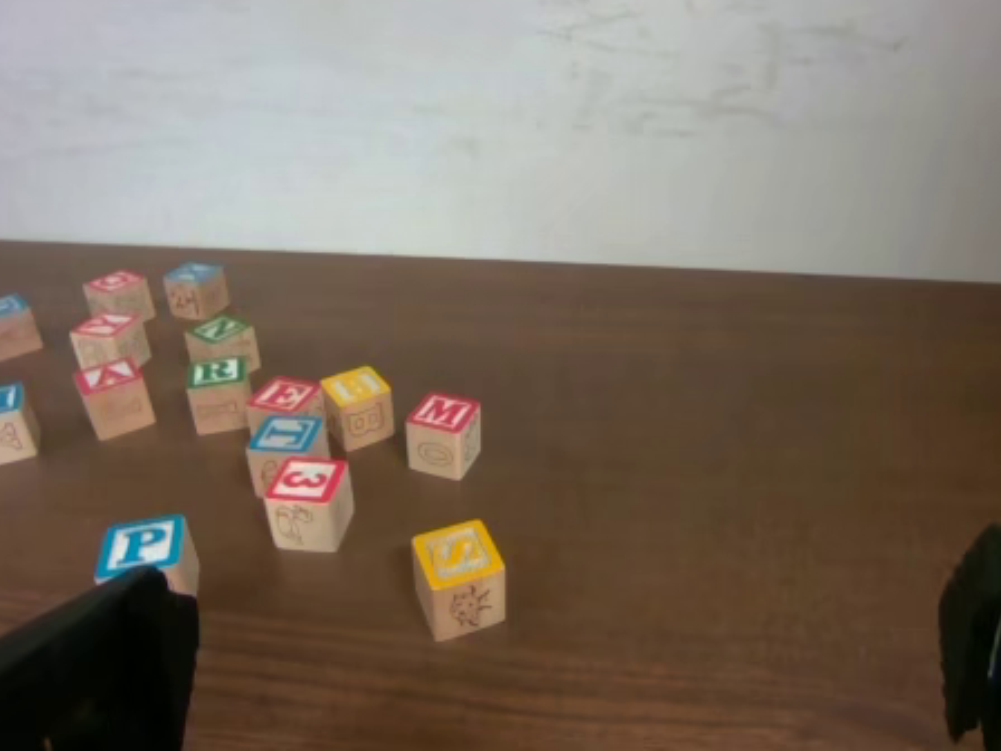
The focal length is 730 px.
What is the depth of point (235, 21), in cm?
55.0
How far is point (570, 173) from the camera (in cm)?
59.5
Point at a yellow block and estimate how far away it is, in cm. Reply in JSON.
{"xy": [459, 557], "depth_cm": 29.0}
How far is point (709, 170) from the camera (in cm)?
58.7
